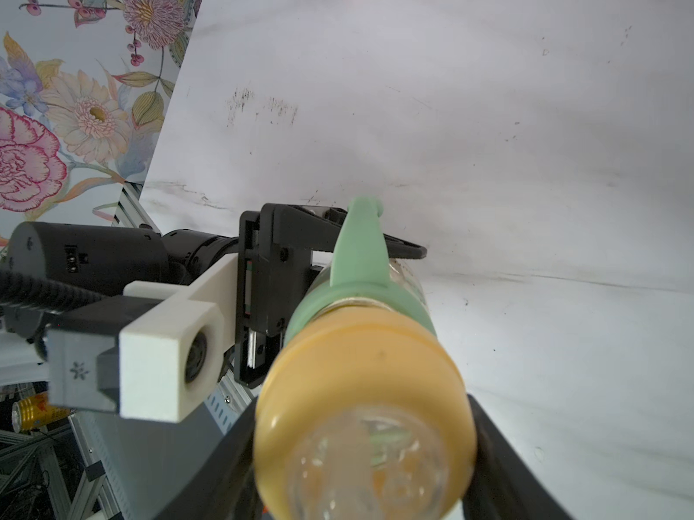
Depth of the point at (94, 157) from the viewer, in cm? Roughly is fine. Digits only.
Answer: 53
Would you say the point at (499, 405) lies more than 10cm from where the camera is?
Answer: yes
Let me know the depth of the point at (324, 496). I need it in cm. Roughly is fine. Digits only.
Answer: 7
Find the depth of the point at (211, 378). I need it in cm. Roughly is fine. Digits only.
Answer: 12
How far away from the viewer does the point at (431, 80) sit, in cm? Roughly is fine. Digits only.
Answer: 27
